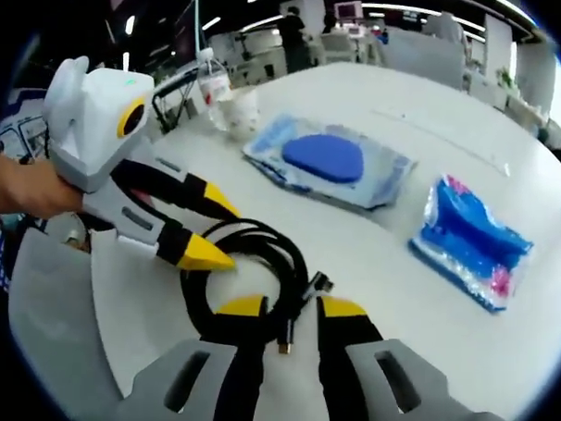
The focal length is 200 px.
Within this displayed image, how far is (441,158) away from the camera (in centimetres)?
20.3

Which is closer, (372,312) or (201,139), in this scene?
(372,312)

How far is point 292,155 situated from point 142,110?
17.9 centimetres

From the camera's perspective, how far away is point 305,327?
125mm

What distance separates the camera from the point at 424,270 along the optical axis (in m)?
0.126

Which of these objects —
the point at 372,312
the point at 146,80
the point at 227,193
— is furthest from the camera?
the point at 227,193

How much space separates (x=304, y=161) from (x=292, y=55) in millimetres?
3420

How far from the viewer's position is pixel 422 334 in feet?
0.309

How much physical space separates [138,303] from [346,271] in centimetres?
21.7

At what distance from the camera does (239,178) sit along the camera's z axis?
0.250 meters

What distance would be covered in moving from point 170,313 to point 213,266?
7.4cm

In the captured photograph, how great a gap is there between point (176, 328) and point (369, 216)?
0.210 m

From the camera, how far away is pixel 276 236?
16.8cm

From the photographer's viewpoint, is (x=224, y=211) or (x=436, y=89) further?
(x=436, y=89)

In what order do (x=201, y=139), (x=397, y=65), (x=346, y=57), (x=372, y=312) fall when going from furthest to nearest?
(x=346, y=57) → (x=397, y=65) → (x=201, y=139) → (x=372, y=312)

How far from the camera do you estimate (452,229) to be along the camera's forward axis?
12.5cm

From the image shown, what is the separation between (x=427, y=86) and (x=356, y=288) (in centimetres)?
73.0

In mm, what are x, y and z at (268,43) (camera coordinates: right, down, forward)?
(-347, -4235, 3646)

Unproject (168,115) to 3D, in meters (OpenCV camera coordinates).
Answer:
(-1.041, -0.871, 1.433)

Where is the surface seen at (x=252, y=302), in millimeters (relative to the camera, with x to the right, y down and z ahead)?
(-15, 48, 94)

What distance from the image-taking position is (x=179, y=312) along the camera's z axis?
146 mm

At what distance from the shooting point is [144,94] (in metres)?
0.086

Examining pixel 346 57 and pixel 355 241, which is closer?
pixel 355 241
